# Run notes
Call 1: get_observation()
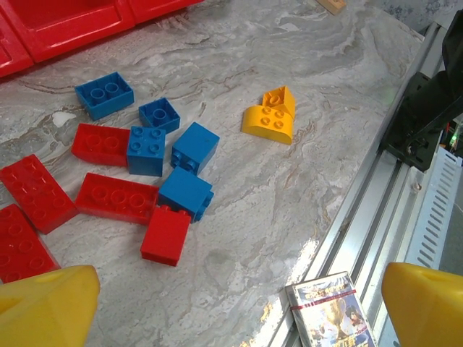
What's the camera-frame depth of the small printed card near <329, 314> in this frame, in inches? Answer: 9.6 inches.
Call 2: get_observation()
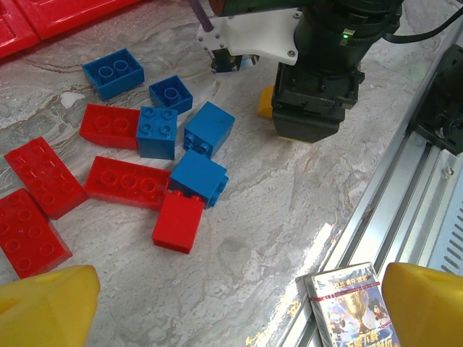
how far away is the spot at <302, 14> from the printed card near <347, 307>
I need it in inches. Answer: 9.0 inches.
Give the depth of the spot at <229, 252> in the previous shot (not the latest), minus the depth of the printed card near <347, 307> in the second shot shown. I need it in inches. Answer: 1.6 inches.
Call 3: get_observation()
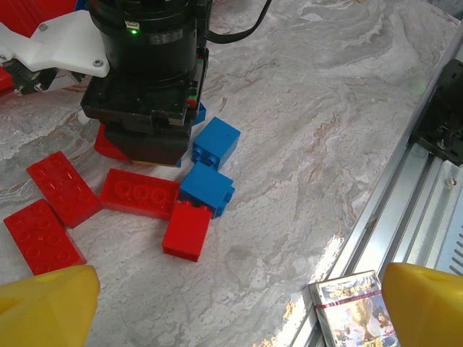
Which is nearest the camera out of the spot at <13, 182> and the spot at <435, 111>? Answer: The spot at <13, 182>.
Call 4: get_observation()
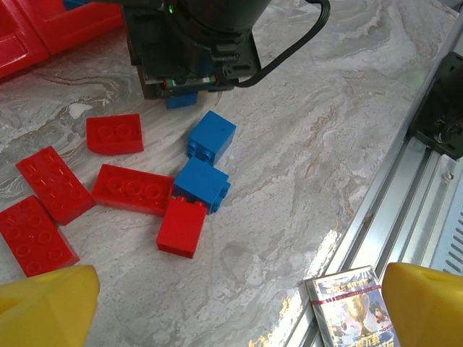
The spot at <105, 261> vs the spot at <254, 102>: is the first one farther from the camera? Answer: No.
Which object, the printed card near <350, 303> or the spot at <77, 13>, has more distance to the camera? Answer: The spot at <77, 13>.
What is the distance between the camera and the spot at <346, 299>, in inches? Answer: 9.3 inches.
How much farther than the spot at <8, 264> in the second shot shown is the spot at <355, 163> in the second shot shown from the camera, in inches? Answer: 4.0 inches.
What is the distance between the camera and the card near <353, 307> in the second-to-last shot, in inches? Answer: 9.3 inches.
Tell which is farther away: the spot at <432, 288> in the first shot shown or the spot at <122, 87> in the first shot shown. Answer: The spot at <122, 87> in the first shot shown.
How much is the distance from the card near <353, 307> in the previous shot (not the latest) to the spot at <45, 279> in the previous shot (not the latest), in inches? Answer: 9.3 inches.
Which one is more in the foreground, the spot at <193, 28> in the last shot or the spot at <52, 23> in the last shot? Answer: The spot at <193, 28> in the last shot.
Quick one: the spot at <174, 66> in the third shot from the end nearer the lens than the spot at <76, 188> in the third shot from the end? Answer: No.
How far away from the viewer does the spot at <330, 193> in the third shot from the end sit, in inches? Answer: 11.5 inches.
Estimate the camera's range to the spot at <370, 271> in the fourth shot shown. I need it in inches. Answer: 9.8 inches.
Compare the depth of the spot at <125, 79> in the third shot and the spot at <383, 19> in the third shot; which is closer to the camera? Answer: The spot at <125, 79> in the third shot.
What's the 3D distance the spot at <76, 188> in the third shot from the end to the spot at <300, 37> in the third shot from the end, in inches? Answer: 8.2 inches.
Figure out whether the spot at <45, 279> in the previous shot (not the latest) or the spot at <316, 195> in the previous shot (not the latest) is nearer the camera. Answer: The spot at <45, 279> in the previous shot (not the latest).
